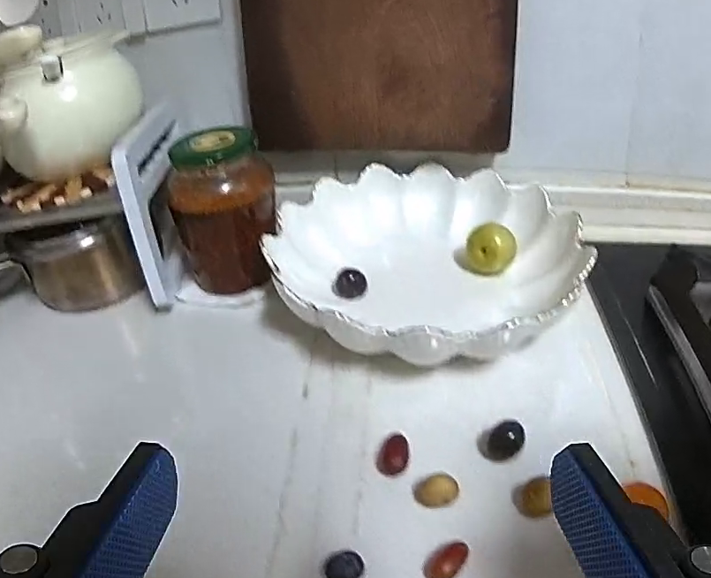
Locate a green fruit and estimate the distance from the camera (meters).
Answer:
(491, 247), 0.485 meters

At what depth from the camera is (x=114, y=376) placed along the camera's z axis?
0.44 meters

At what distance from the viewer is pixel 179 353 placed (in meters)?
0.46

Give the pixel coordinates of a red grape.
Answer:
(394, 454)

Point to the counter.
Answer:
(34,410)

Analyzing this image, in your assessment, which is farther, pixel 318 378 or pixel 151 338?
pixel 151 338

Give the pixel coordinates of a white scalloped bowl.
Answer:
[432, 322]

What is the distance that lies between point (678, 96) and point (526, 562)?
516mm

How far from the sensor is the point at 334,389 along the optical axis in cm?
41.5

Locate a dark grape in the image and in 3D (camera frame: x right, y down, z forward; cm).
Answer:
(350, 282), at (-0.5, -0.6, 48.0)

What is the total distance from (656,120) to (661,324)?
9.83 inches

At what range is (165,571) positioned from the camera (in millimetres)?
289

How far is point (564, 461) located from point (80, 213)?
0.44m

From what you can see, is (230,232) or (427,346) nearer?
(427,346)

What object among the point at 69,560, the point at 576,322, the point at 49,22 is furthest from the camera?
the point at 49,22

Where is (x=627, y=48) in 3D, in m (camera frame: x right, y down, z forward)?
(0.289, -0.259, 0.487)

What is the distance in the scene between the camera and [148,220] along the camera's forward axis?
0.45 m

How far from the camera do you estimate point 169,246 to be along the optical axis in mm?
510

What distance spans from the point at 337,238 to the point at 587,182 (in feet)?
0.99

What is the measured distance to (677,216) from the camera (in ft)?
1.90

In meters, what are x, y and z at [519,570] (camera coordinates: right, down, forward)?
(0.096, 0.165, 0.278)

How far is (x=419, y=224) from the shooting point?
574mm
